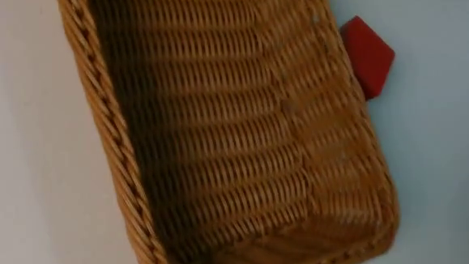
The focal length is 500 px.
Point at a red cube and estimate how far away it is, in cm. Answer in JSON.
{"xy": [371, 57], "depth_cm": 41.6}
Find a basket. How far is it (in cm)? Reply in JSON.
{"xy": [254, 187], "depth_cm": 37.6}
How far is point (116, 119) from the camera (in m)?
0.264
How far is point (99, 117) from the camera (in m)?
0.263
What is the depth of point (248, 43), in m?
0.403
